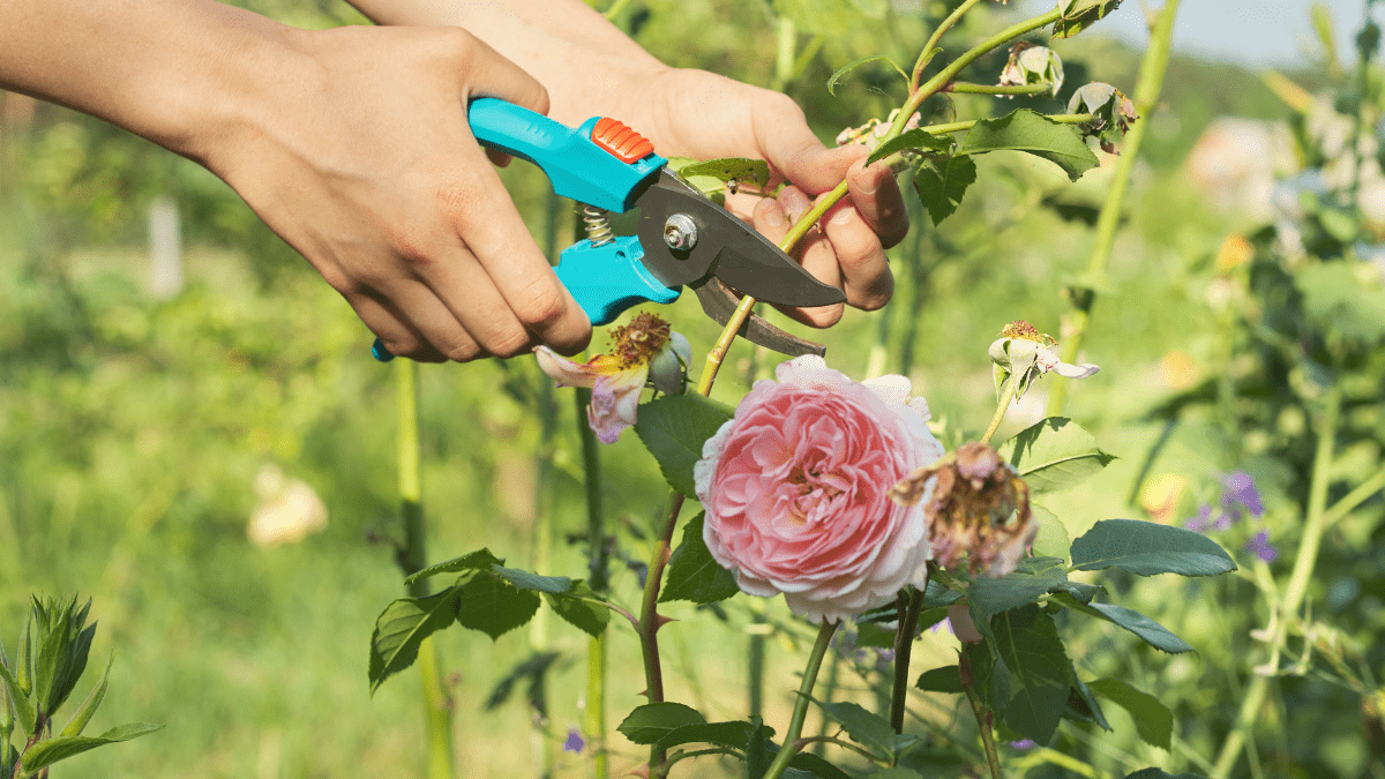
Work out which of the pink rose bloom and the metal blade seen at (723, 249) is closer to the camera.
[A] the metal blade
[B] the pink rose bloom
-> B
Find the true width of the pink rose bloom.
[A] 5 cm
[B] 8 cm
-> B
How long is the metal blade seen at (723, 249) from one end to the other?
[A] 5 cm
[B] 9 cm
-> B
